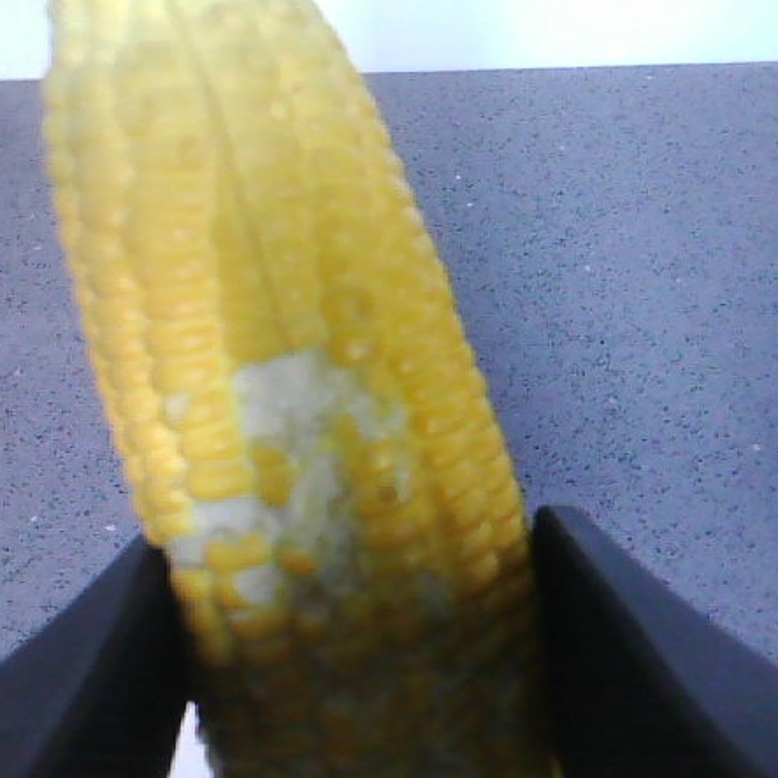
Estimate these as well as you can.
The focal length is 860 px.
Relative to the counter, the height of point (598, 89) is 0 cm.
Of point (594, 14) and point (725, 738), point (725, 738) is higher.
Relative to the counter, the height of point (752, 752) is 33 cm.
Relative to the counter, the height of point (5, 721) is 33 cm.
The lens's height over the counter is 40 cm.
